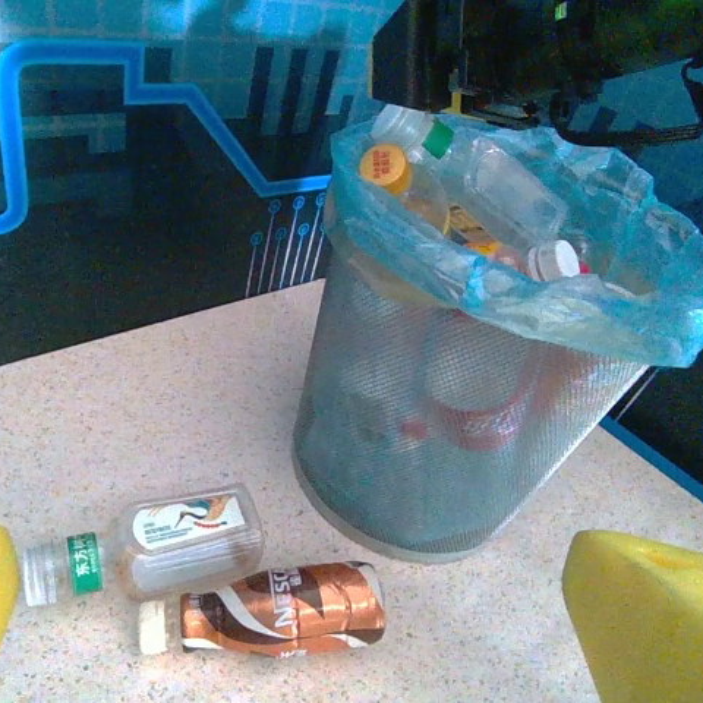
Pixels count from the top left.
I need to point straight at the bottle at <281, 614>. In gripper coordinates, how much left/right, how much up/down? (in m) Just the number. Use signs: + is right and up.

(-0.003, -0.246)

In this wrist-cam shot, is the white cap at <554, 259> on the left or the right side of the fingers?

right

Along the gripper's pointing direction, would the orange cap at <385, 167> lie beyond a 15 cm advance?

yes

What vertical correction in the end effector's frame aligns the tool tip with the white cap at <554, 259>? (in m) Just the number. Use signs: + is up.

-0.036

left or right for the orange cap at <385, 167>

right

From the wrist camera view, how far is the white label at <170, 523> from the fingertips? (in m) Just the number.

0.325

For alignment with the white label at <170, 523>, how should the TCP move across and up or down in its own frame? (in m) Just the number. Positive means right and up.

(-0.082, -0.215)

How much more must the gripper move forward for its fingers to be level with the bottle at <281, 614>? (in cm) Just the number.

18.2

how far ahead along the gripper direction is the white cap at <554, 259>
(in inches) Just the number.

10.7

